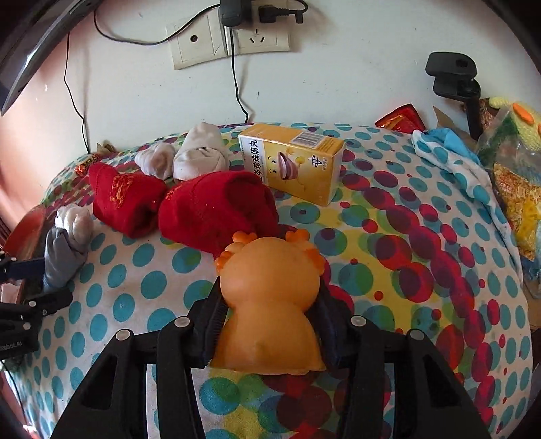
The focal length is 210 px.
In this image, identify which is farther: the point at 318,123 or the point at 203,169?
the point at 318,123

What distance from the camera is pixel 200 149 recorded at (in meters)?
0.166

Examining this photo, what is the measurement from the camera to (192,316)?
81 mm

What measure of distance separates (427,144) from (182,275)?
30.7 cm

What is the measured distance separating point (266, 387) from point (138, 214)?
0.156m

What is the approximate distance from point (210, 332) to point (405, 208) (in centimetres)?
18.2

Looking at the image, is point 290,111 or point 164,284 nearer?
point 164,284

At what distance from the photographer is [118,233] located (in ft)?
0.577

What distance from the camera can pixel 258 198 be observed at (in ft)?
0.407

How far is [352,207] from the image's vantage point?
0.166 metres

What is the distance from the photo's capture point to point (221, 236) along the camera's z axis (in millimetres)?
121

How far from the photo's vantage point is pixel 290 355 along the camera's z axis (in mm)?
64

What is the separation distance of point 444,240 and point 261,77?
0.965ft

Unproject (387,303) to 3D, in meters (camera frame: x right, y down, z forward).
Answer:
(0.076, 0.047, 0.112)

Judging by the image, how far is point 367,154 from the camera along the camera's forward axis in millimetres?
218

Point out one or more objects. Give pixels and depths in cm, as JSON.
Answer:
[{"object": "yellow box", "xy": [294, 162], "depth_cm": 15.4}, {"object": "orange animal toy", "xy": [271, 304], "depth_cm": 7.9}]

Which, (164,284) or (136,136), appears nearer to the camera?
(164,284)

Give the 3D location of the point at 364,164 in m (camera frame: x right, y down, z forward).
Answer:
(0.105, -0.072, 0.204)
